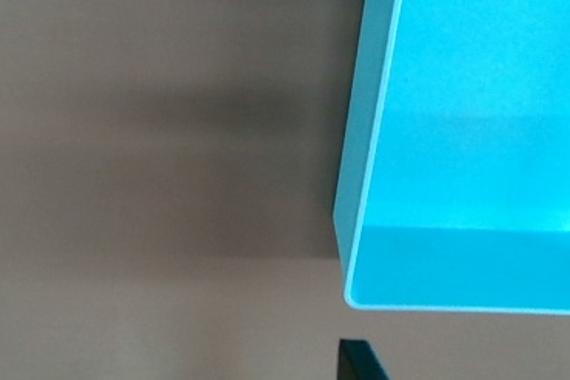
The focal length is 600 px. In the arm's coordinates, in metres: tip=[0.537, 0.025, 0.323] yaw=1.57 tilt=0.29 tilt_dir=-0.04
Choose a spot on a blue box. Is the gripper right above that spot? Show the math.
Blue box: pixel (519, 159)
Going straight down, the gripper lands at: (193, 49)
Offset right in the picture ≈ 0.276 m
Offset up in the picture ≈ -0.099 m
Picture right, in the arm's axes = (cos(yaw), sin(yaw)) = (cos(1.57), sin(1.57)) = (0.001, 1.000)
Picture up, in the arm's axes = (-sin(yaw), cos(yaw)) = (-1.000, 0.001)
Move = offset right * picture right + offset up * picture up = 0.276 * (0.001, 1.000) + (-0.099) * (-1.000, 0.001) = (0.099, 0.276) m
New position = tip + move = (0.537, 0.025) + (0.099, 0.276) = (0.636, 0.301) m
Distance to move = sqrt(0.099^2 + 0.276^2) = 0.293 m
Lined up (within 0.02 m)? 0.293 >= 0.02, so no
